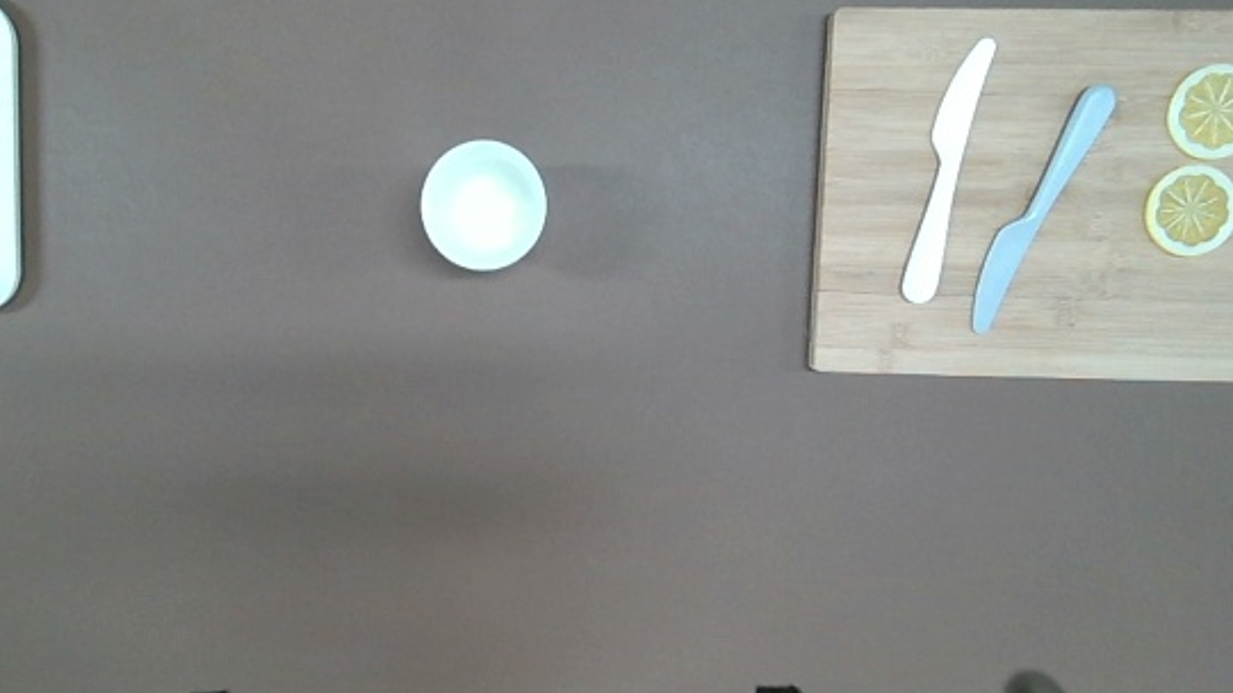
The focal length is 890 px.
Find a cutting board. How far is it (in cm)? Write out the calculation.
Location: (1101, 306)
Opposite edges: (1042, 374), (1046, 10)
Apparent span = sqrt((1046 - 1042)**2 + (374 - 10)**2) = 364 px
True span ~ 23.6 cm
Depth = focal length * true span / apparent span = 890 * 23.6 / 364 = 57.7 cm
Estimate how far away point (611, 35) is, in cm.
59.1
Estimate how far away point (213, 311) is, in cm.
63.0
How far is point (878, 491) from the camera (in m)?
0.625
